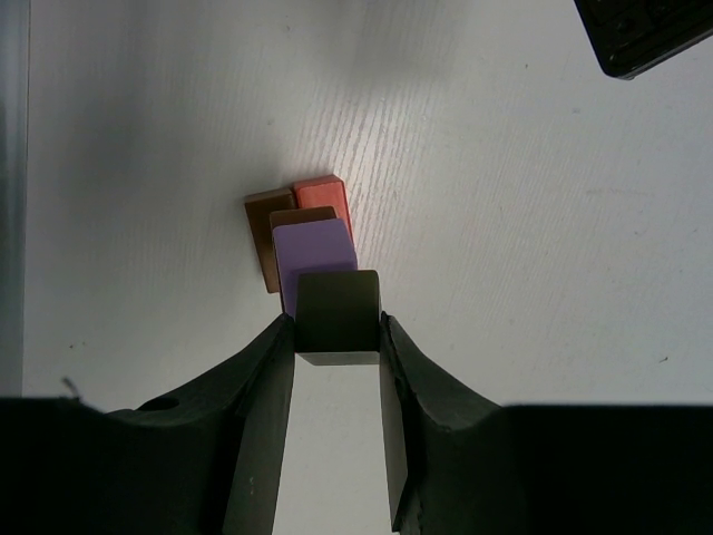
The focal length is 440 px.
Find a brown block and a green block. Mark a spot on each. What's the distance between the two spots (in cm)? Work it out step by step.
Brown block: at (298, 216), depth ≈ 19.7 cm
Green block: at (338, 301), depth ≈ 15.1 cm
Gap across the image ≈ 4.1 cm
Depth gap = 19.7 - 15.1 = 4.6 cm
Straight-line distance = √(gap across the image² + depth gap²) = √(4.1² + 4.6²) = 6.2 cm
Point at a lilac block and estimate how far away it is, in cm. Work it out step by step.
Position in the image: (318, 245)
Edges: (278, 273), (356, 261)
Span in the image = √((356 - 278)² + (273 - 261)²) = 79 px
Physical span ≈ 3.1 cm
Depth = focal length · physical span / span in the image = 440 · 3.1 / 79 = 17.3 cm
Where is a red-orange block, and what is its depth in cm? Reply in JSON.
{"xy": [325, 190], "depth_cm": 26.4}
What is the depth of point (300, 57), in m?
0.264
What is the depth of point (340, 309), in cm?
15.0
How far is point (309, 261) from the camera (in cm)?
16.9
